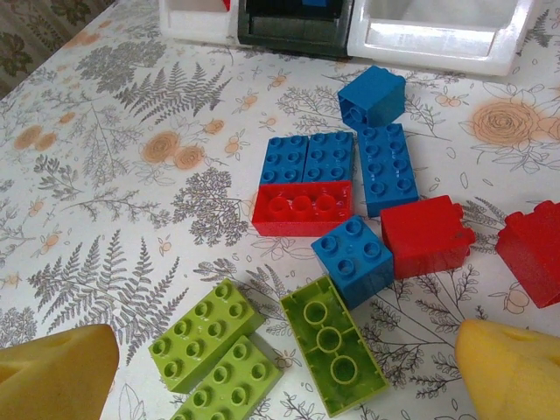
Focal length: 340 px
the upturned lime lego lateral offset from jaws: 2.5 cm to the right
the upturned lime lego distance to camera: 17.4 cm
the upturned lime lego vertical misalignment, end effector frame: 6.9 cm down
